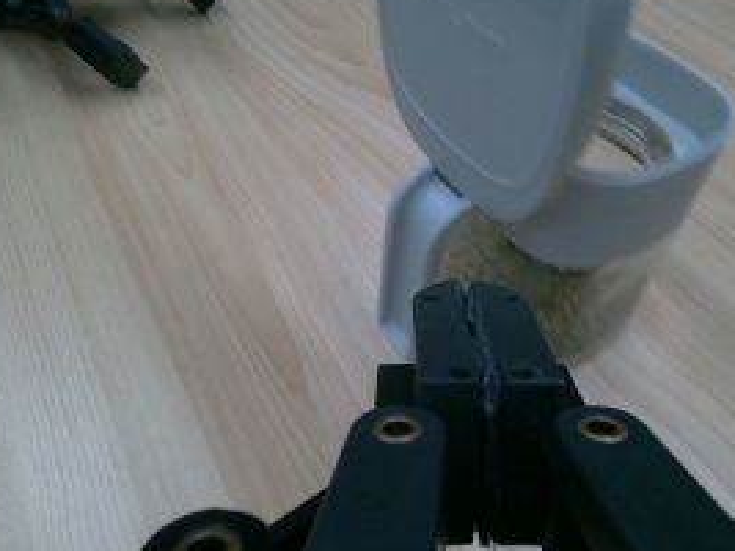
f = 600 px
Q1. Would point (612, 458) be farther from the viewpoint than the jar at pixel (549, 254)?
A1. no

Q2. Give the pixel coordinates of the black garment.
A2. I can't find the black garment in this picture.

